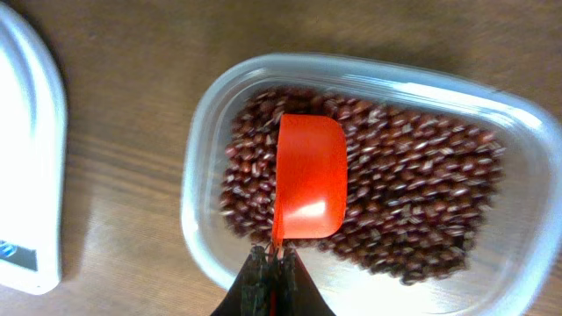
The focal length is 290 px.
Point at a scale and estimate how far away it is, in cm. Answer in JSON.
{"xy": [32, 91], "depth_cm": 18.8}
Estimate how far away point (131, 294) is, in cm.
24.1
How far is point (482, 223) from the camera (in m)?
0.145
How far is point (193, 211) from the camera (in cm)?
14.0
